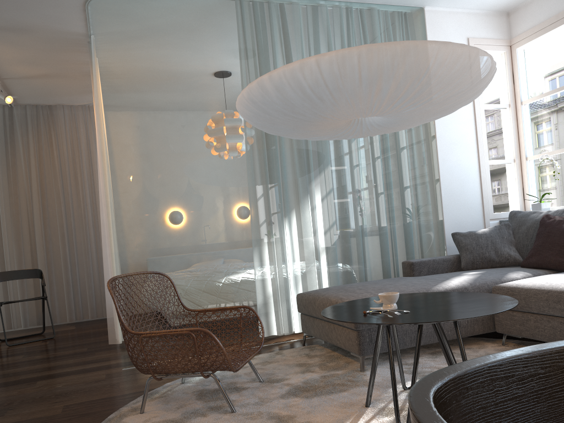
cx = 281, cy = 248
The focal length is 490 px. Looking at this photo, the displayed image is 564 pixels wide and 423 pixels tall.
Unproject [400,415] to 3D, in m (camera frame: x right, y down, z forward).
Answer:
(0.52, 0.73, 2.13)

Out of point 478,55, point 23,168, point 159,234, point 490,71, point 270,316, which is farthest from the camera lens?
point 23,168

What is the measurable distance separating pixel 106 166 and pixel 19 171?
3175mm

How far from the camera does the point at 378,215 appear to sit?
421 cm

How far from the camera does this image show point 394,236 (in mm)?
4257

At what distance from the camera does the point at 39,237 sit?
5.99 meters

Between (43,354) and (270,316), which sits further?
(43,354)

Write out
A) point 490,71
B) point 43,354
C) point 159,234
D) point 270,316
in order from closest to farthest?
1. point 490,71
2. point 159,234
3. point 270,316
4. point 43,354

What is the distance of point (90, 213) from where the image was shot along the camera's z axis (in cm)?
622

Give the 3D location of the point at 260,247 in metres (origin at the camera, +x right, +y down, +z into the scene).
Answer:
(-0.17, -0.01, 3.86)

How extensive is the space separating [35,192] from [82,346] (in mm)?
2413

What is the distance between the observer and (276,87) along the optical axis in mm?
2384

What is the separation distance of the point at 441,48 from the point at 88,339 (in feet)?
14.1

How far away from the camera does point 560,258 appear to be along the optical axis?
10.9 ft

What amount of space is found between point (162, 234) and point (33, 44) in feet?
7.62

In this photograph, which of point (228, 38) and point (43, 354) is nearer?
point (228, 38)

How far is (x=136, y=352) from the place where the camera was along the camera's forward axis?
2666mm

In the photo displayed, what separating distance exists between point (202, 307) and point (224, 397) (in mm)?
1391

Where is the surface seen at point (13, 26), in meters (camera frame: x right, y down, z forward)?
(-2.22, -1.83, 4.02)

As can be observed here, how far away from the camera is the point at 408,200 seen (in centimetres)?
431

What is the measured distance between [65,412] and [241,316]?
1.09 meters

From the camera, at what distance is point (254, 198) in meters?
3.85
